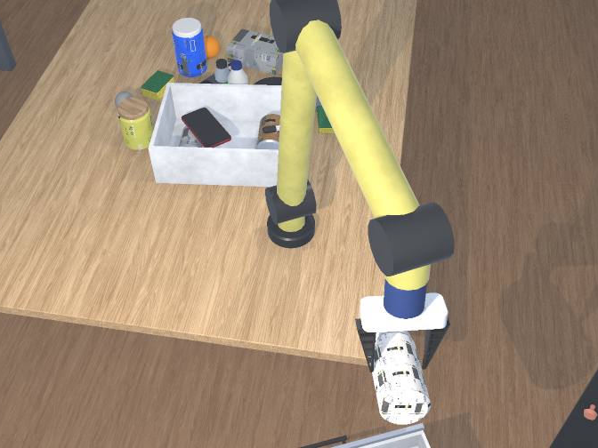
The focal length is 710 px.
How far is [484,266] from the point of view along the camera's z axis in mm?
2614

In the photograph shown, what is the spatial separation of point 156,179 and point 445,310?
0.95 m

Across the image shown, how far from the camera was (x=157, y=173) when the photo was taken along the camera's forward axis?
1795 millimetres

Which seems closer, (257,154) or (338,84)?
(338,84)

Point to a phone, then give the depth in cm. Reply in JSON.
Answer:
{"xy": [206, 128], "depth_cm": 185.0}

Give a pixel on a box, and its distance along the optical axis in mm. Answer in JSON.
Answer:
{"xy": [255, 52], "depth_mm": 2094}

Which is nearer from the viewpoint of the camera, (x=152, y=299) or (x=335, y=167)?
(x=152, y=299)

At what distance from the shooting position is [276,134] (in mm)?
1828

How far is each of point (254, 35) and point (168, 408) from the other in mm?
1198

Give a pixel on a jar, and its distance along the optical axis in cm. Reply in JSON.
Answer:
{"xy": [135, 123], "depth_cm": 182.6}

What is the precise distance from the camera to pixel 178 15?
2.33 metres

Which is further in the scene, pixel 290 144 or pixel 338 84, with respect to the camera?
pixel 290 144

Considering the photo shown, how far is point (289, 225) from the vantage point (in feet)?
5.39

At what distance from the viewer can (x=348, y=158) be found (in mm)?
1079

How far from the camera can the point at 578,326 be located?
244.3cm

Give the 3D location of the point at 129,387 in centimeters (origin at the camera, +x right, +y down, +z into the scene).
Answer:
(-55.2, 53.2, 229.5)

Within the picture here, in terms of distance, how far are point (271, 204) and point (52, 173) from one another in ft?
2.10

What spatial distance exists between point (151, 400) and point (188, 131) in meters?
0.92

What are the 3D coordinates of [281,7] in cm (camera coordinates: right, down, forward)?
(-2.7, -34.3, 112.4)

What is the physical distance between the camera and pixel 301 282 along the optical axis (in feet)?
5.28
